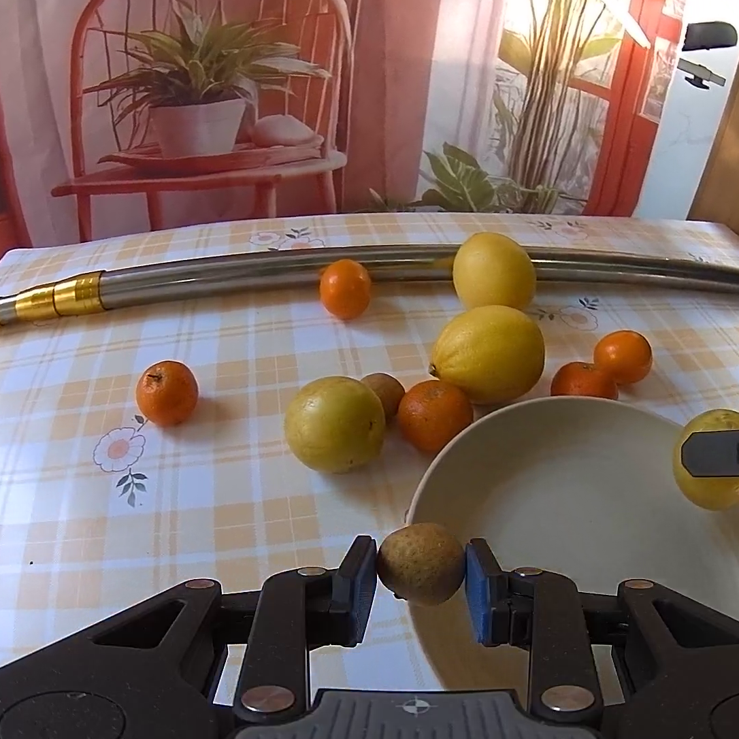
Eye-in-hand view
If the camera pans left, will the lemon at x=493, y=267 drift toward the middle of the frame?
Answer: no
Ignoring the half of the frame that the part of the white plate at x=568, y=485 is missing from, which half remains to look at, left or right?
Answer: right
If the image is rotated 180 degrees, which side of the long metal pole at x=205, y=276 does the lemon at x=493, y=267 end up on: right or left?
Answer: left
If I push the pale yellow fruit at x=488, y=353 from its right side, will it move away from the centre or toward the centre of the photo?
Answer: toward the centre
Rotate the picture 270 degrees clockwise. Does the pale yellow fruit at x=488, y=353 end up below or above the long metal pole at x=205, y=276?
Answer: above
